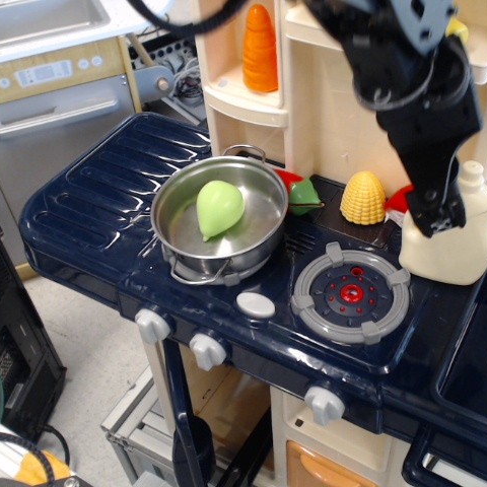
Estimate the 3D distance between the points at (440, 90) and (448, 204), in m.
0.064
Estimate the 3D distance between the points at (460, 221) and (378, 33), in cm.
13.0
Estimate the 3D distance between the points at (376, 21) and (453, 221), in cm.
13.8
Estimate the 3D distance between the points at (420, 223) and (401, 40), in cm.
11.1
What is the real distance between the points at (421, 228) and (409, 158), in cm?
4.6
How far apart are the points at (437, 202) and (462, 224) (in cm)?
5.5
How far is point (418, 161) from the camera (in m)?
0.322
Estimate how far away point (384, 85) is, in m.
0.289
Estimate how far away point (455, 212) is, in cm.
33.6
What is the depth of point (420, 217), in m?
0.336
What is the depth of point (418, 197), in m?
0.313
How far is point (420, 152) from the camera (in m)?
0.324
